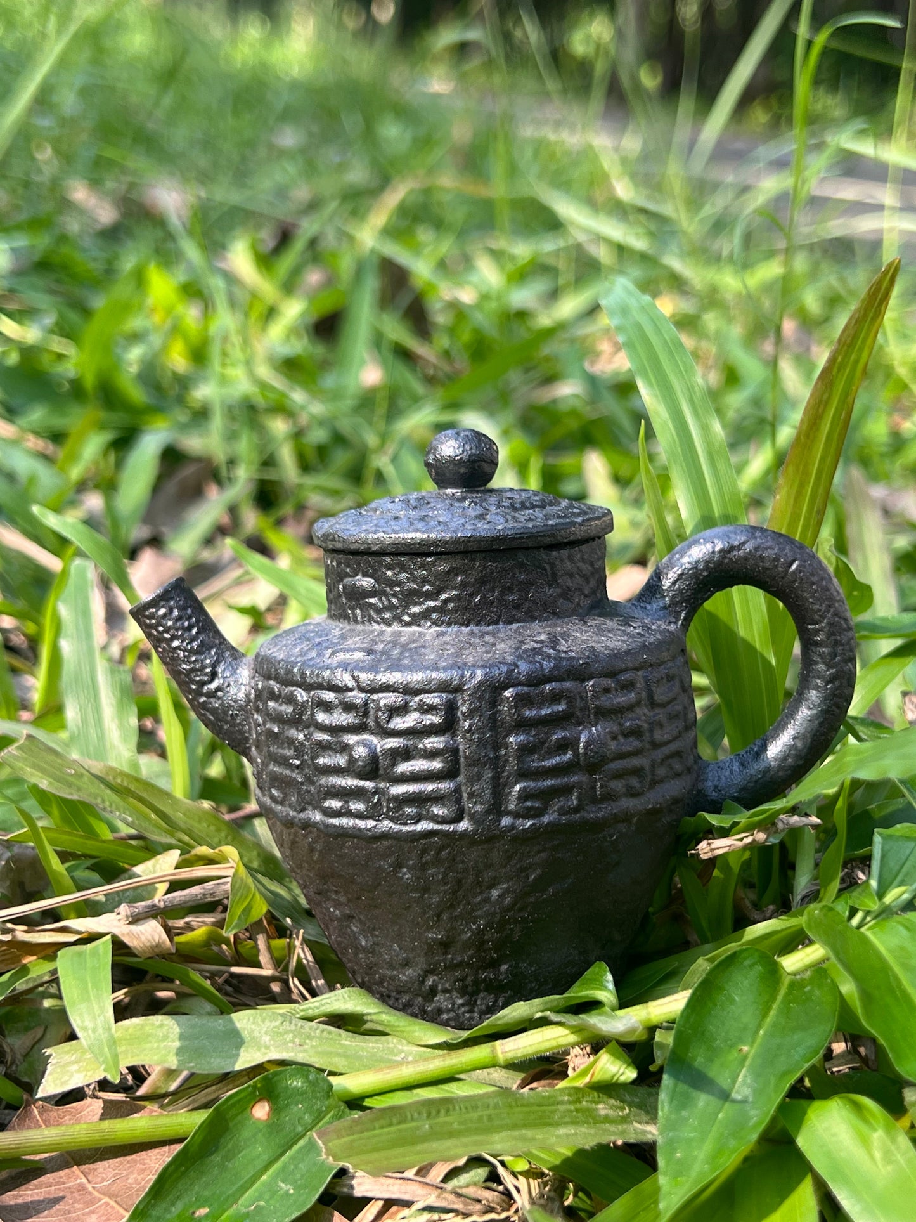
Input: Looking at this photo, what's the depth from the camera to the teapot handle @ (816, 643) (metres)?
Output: Around 0.252 m
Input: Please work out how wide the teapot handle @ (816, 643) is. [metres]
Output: Around 0.031 m
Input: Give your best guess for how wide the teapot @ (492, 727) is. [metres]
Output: Around 0.086 m
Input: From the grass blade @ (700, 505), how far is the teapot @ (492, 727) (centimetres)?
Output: Around 6.8 cm
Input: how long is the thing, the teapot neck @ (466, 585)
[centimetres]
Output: Around 3.9 cm
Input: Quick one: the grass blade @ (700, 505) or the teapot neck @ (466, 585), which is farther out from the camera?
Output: The grass blade
